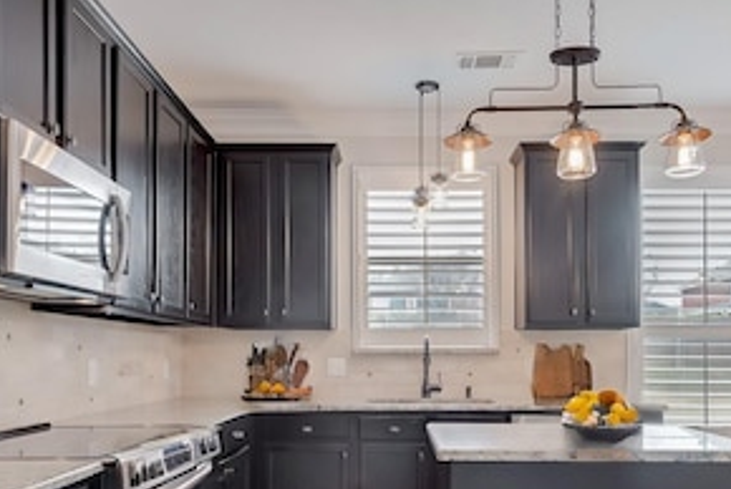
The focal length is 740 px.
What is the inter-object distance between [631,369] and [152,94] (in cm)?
336

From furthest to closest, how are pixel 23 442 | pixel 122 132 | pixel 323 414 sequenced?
pixel 323 414 → pixel 122 132 → pixel 23 442

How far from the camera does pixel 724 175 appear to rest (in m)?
4.99

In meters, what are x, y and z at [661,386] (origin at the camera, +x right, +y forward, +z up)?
(2.00, 4.82, -0.96)

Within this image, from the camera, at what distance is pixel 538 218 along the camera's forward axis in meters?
4.67

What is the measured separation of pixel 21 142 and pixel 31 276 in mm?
370

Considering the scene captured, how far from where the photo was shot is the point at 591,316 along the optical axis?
456cm

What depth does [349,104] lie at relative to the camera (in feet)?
16.3

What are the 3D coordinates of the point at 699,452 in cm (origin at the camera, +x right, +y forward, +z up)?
(103, 218, -64)

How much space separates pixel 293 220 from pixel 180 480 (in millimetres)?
2427

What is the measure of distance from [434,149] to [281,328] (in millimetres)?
1604

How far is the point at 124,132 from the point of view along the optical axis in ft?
10.5

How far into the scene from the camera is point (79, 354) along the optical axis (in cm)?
351

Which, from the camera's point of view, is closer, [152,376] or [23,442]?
[23,442]

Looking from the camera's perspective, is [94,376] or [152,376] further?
[152,376]

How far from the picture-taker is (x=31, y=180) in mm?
2220

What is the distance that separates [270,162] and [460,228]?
131cm

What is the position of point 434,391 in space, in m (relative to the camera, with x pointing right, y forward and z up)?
(0.46, 4.78, -0.98)

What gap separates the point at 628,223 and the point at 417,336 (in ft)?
5.03

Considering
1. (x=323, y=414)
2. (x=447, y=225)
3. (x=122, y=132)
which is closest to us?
(x=122, y=132)

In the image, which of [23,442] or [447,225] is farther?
[447,225]

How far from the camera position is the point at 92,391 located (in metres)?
3.61

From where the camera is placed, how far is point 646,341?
4877 millimetres
